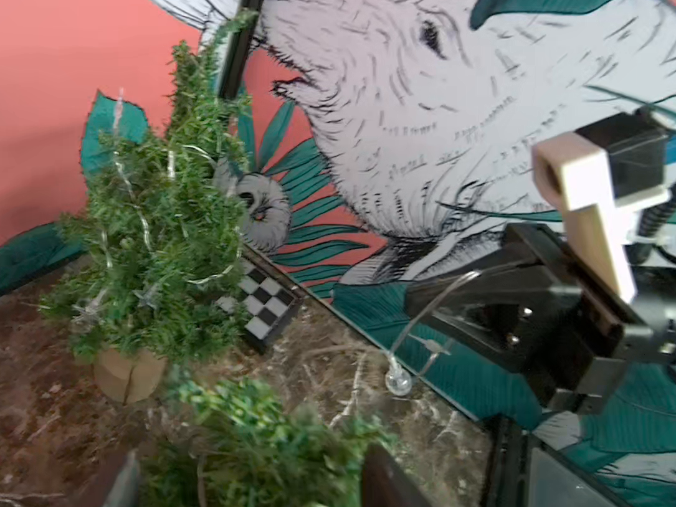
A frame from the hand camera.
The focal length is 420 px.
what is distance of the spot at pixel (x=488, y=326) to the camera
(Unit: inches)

12.0 in

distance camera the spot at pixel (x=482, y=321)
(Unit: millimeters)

305 mm

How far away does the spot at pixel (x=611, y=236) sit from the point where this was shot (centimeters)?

25.4 cm

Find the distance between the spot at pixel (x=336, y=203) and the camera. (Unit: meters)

0.825 m

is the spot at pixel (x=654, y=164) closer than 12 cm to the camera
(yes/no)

no

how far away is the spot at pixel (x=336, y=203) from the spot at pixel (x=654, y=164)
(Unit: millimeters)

612 mm

